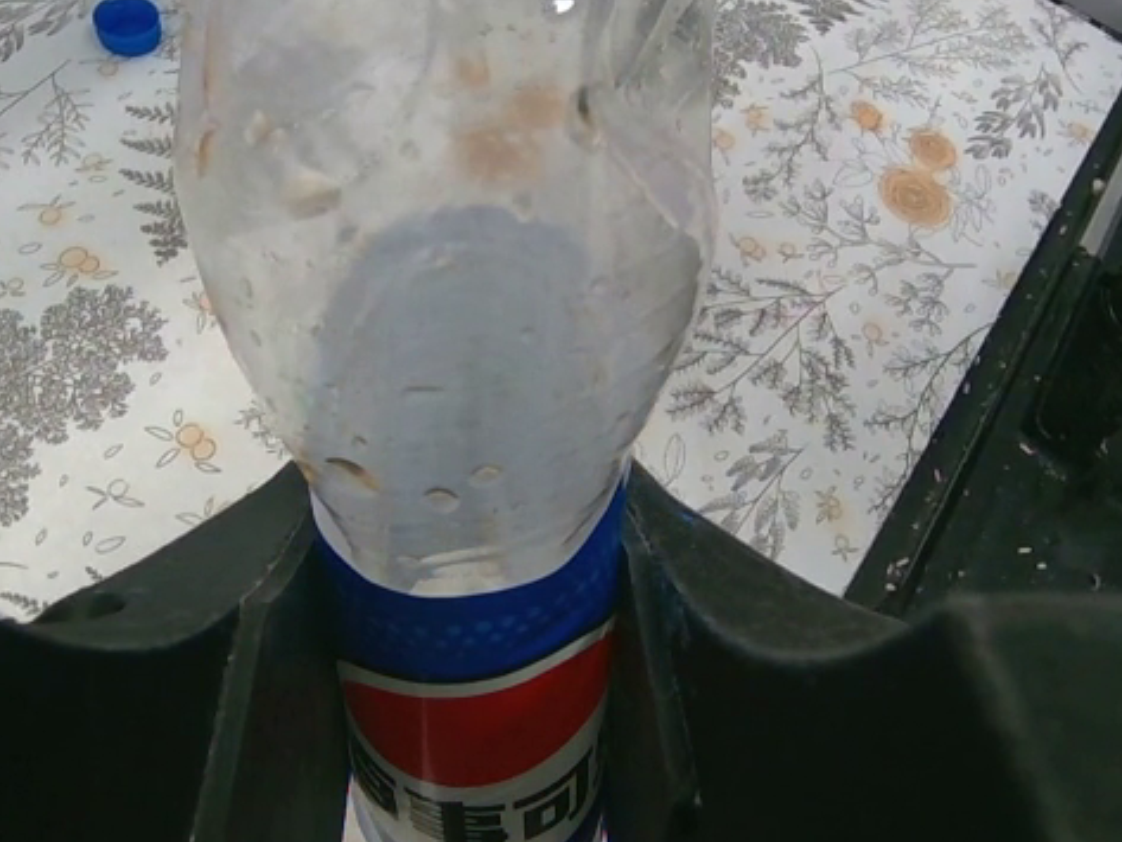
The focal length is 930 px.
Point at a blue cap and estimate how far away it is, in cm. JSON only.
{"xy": [126, 20], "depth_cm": 44.2}
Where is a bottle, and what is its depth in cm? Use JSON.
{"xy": [447, 50], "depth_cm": 6.4}
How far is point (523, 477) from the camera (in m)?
0.076
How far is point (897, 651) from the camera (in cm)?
3.9
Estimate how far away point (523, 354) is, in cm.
6.9
